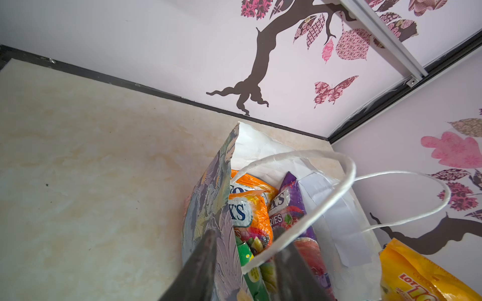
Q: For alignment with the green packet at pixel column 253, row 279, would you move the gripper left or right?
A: Right
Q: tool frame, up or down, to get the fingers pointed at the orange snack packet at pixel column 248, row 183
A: Down
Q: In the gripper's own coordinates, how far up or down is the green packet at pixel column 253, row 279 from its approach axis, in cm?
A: 11.5cm down
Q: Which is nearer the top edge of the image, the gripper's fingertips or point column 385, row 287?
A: The gripper's fingertips
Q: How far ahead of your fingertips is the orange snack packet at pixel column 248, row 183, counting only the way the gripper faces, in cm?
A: 17.7cm
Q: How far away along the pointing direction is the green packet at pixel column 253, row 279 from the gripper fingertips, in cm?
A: 3.9cm
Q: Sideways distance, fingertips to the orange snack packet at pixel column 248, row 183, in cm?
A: 1.1cm to the right
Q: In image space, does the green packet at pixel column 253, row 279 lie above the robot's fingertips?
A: No
